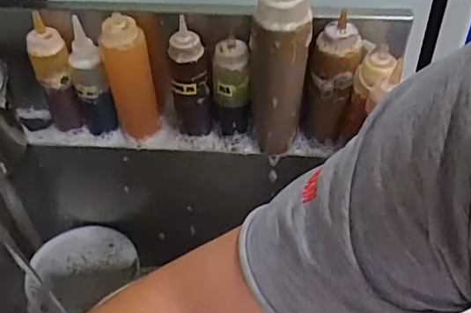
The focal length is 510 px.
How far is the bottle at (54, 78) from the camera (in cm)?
68.0
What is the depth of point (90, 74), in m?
0.653
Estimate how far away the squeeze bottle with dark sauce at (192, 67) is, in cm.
66.7
